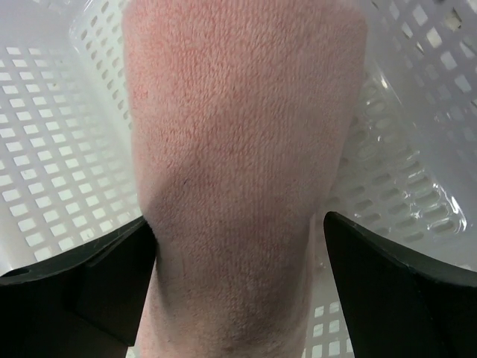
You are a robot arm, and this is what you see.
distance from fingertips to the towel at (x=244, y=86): 7.6 centimetres
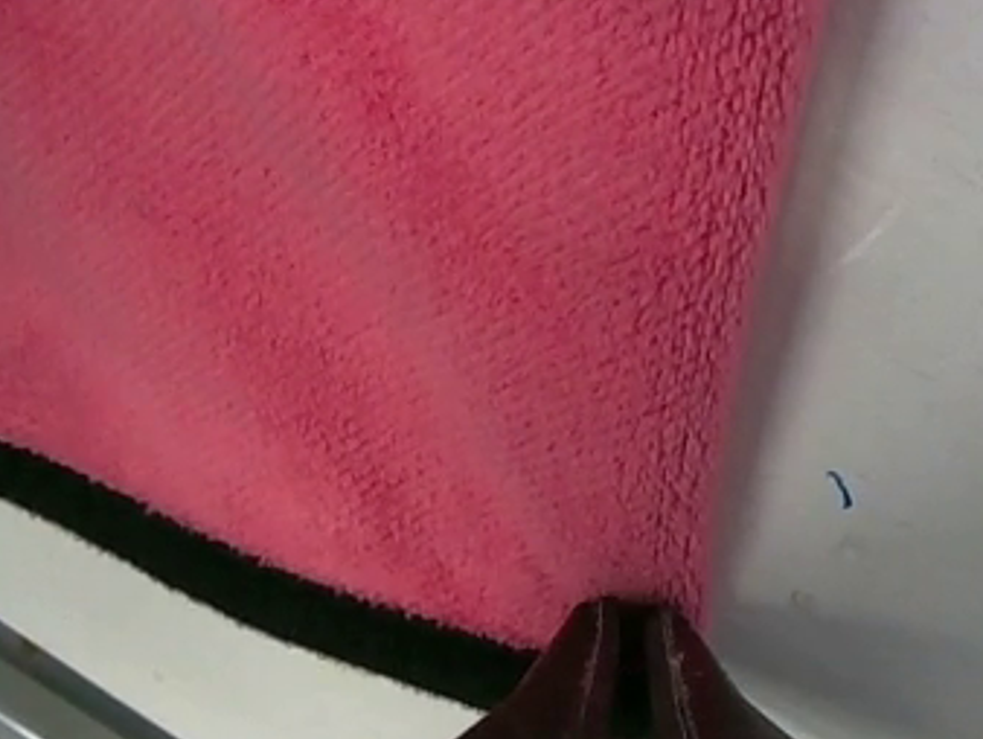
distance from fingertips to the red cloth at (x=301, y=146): 7.1 centimetres
